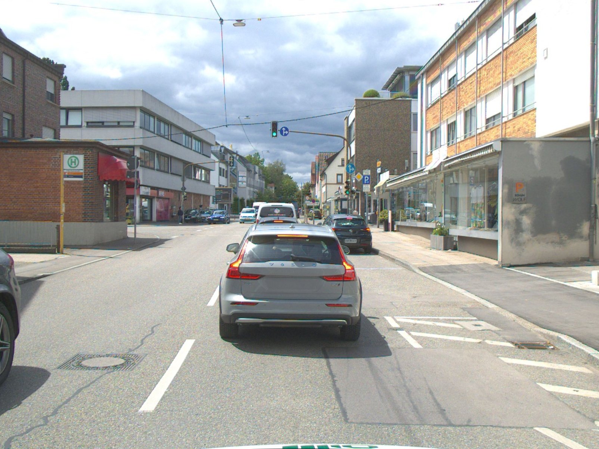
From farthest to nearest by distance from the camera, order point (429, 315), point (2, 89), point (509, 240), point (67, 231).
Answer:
point (2, 89) → point (67, 231) → point (509, 240) → point (429, 315)

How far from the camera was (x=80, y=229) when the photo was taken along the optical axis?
25564 mm

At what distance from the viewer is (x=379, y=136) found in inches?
2159

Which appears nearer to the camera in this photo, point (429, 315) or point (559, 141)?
point (429, 315)

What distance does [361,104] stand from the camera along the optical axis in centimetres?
5475

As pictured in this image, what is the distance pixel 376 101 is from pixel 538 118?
34.8m

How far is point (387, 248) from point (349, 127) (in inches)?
1644

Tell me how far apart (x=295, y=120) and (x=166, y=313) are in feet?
95.0

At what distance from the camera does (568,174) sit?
16853 mm

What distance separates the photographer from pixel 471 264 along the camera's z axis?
17.2 metres

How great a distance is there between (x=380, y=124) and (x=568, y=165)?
38581mm

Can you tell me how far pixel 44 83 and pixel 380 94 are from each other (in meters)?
30.3

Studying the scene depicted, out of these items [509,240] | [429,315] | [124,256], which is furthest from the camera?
[124,256]

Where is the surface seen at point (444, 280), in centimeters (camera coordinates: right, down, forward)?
(353, 131, 1472)

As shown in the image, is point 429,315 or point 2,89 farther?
point 2,89

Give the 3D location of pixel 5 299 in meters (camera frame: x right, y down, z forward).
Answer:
(-2.78, 0.68, 5.70)

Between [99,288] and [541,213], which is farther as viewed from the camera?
[541,213]

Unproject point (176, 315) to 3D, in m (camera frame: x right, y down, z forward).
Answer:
(-1.97, 1.40, 9.70)

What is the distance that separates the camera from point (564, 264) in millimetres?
16413

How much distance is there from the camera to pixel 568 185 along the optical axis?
16.8 meters

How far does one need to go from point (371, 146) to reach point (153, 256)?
35.8m

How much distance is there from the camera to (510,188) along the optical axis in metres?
16.8

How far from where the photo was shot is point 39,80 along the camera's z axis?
35729 mm
